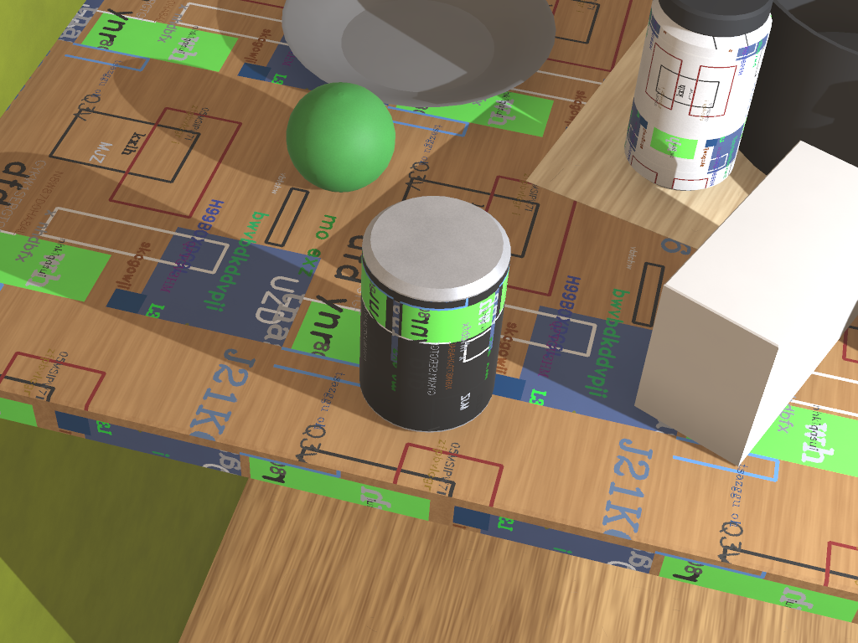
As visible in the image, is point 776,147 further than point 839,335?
Yes

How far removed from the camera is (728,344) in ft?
2.344

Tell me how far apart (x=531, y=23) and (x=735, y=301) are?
355mm

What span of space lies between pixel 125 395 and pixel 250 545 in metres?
0.997

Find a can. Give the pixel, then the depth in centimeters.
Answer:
[431,311], 69.7 centimeters

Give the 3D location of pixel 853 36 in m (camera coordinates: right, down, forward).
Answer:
(0.303, -0.203, 1.027)

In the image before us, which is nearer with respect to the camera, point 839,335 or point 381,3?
point 839,335

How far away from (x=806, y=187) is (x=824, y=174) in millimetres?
16

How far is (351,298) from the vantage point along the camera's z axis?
2.739 feet

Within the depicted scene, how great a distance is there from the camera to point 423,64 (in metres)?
0.982

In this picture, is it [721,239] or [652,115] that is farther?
[652,115]

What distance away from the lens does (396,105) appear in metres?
0.919

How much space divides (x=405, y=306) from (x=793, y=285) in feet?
0.641

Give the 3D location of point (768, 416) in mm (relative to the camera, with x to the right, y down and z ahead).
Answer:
(180, 50, 765)

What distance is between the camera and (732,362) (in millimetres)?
720

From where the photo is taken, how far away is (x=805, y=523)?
2.436ft

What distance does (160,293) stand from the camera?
2.724ft

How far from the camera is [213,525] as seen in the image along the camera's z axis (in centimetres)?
169.1

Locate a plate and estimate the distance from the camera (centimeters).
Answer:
(421, 46), 99.5 centimeters
